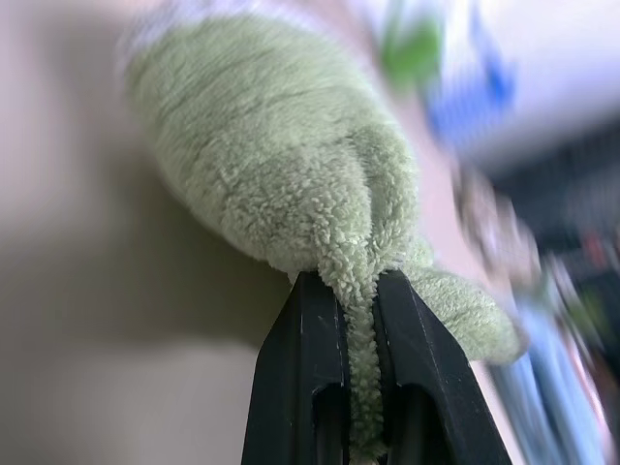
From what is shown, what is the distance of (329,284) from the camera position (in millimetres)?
72

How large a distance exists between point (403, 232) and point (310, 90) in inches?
1.75

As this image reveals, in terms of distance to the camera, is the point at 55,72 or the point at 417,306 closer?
the point at 417,306

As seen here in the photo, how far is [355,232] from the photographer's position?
74 millimetres

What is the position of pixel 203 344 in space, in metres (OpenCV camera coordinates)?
(-0.031, 0.033, 0.113)

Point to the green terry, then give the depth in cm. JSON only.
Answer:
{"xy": [282, 154], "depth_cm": 8.5}

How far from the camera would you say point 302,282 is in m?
0.072

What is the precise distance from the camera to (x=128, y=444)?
0.088 m

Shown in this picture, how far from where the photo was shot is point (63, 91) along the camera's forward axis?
0.116 meters

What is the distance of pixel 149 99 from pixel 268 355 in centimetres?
7.4

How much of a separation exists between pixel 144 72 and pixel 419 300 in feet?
0.292

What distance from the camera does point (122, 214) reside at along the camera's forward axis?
4.30 inches

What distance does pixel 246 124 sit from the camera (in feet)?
0.292

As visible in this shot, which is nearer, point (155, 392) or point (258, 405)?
point (258, 405)

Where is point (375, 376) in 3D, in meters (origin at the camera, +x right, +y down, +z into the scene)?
(0.011, 0.024, 0.065)

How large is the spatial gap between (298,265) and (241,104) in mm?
43

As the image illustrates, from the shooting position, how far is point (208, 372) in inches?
4.37

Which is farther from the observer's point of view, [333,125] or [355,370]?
[333,125]
